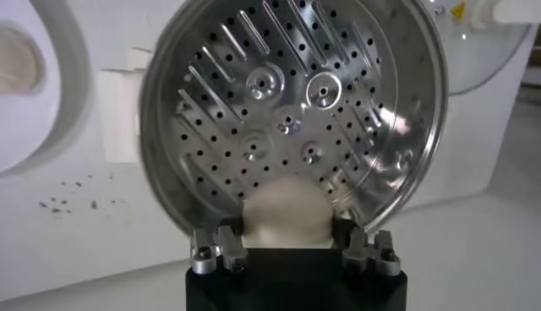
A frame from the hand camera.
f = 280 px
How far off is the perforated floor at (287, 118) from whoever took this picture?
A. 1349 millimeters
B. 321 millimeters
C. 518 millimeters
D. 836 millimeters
B
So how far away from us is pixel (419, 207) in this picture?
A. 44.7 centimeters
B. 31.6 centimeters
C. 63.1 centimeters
C
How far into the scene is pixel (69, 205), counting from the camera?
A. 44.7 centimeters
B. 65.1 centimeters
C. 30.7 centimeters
A
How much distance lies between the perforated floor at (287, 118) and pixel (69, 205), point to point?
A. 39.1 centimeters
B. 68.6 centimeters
A
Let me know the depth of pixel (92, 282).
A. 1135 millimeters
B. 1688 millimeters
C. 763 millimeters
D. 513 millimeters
D
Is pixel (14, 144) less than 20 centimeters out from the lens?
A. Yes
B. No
B
